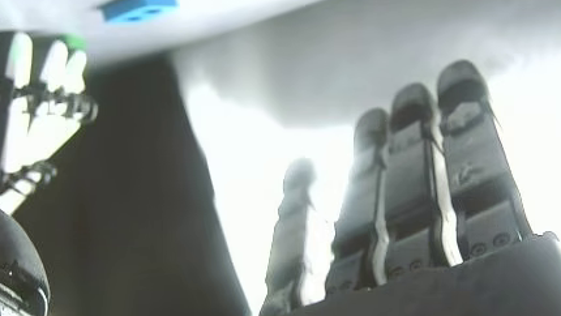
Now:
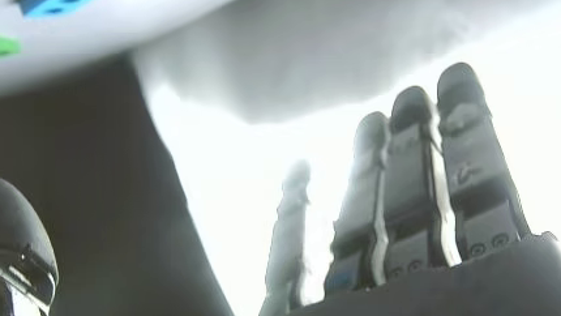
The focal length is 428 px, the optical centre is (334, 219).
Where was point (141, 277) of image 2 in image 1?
[161, 268]
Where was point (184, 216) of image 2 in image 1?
[210, 213]
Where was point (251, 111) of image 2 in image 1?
[287, 118]
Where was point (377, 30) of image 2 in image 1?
[422, 53]
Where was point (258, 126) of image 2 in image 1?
[293, 132]
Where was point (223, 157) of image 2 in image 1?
[255, 159]
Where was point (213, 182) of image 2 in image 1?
[242, 182]
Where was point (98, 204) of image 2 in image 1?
[125, 194]
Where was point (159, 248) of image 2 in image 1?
[182, 241]
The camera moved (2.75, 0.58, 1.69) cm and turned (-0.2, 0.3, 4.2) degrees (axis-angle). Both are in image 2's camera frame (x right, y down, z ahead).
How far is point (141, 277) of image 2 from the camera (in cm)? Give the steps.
In image 1: (161, 268)
Lens distortion: small
Corrected for the turn = (161, 268) rotated by (0.2, -0.3, -4.2) degrees = (162, 279)
Parallax in x = 162 - 141 = 21 px
Pixels from centre = 162 - 334 = -172 px
Depth = (focal length · move right - pixels from centre · move ahead) / parallax = (428 · 2.75 - (-172) · 1.69) / 21 = (1177 - (-290.68)) / 21 = 1467.68 / 21 = 69.9 cm
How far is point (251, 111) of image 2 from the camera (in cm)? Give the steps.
In image 1: (287, 118)
Lens distortion: small
Corrected for the turn = (287, 118) rotated by (0.2, -0.3, -4.2) degrees = (277, 120)
Parallax in x = 277 - 251 = 26 px
Pixels from centre = 277 - 334 = -57 px
Depth = (focal length · move right - pixels from centre · move ahead) / parallax = (428 · 2.75 - (-57) · 1.69) / 26 = (1177 - (-96.33)) / 26 = 1273.33 / 26 = 49.0 cm
